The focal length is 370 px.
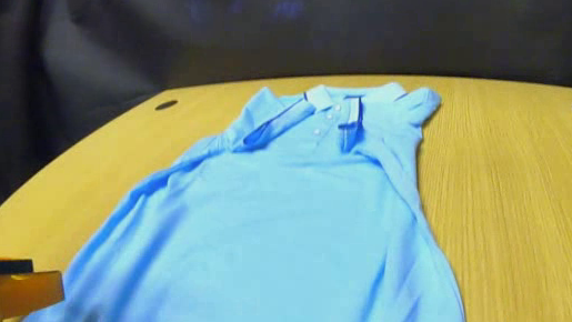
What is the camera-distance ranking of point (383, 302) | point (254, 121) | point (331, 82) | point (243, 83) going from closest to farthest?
point (383, 302)
point (254, 121)
point (331, 82)
point (243, 83)

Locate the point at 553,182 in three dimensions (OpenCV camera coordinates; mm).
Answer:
(257, 18, 274)

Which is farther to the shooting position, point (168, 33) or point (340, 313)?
point (168, 33)

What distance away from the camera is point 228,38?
0.745m

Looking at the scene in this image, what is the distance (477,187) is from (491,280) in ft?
0.416

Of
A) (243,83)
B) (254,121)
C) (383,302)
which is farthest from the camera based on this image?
(243,83)

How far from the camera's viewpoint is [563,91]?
0.512 m

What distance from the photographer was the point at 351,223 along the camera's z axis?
28.2 centimetres

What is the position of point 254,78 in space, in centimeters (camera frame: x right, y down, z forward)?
(-8.0, -20.9, 79.1)

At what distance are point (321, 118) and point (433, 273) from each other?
1.062 ft

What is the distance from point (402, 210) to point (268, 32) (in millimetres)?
593

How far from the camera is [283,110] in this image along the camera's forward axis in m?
0.497

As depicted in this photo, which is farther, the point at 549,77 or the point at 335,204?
the point at 549,77

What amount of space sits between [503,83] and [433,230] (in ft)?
1.612

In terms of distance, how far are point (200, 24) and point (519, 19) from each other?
64.7 cm

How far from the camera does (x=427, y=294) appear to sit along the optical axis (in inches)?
7.83

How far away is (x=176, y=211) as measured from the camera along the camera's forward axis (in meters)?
0.348

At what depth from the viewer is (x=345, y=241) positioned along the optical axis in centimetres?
26.6

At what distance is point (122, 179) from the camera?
1.548 ft

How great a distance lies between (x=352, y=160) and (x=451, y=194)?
11.3cm

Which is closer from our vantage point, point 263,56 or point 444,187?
point 444,187

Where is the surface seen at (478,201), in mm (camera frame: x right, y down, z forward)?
(167, 39, 276)

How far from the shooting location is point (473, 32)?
22.73 inches
